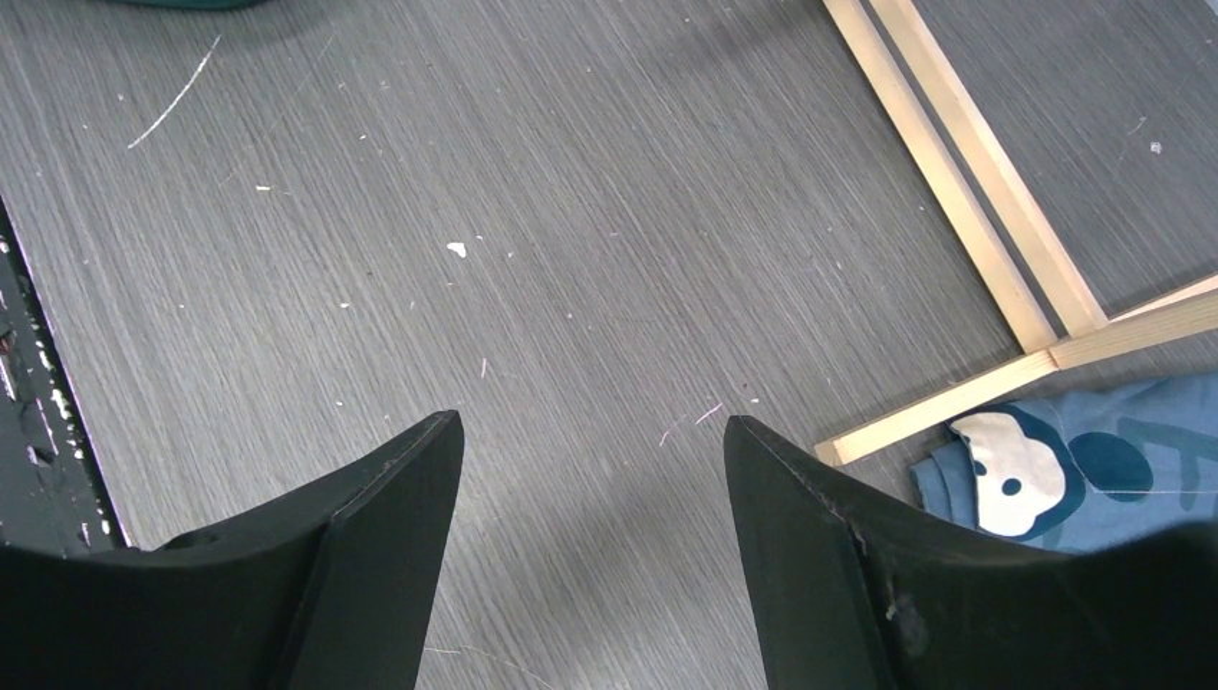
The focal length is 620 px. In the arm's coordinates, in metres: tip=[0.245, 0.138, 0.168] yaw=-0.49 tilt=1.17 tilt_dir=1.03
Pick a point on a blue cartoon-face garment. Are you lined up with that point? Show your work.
Blue cartoon-face garment: at (1093, 476)
Going straight down, the gripper lands at: (556, 482)
Offset right in the picture ≈ 0.244 m
Offset up in the picture ≈ -0.001 m
Picture right, in the arm's axes = (cos(yaw), sin(yaw)) = (cos(-0.49), sin(-0.49)) = (0.882, -0.471)
Picture up, in the arm's axes = (-sin(yaw), cos(yaw)) = (0.471, 0.882)
Move = offset right × picture right + offset up × picture up = 0.244 × (0.882, -0.471) + (-0.001) × (0.471, 0.882) = (0.215, -0.116) m
Target = tip + move = (0.245, 0.138) + (0.215, -0.116) = (0.460, 0.022) m
Length of the move = √(0.215² + (-0.116)²) = 0.244 m
Lined up (within 0.02 m)? 0.244 ≥ 0.02, so no
